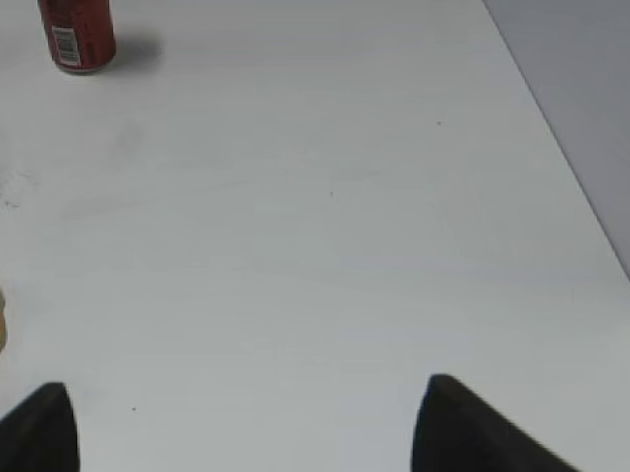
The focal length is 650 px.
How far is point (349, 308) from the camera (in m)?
0.400
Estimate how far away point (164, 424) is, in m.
0.364
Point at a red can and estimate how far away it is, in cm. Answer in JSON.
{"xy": [77, 32], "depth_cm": 52.5}
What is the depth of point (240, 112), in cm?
51.8
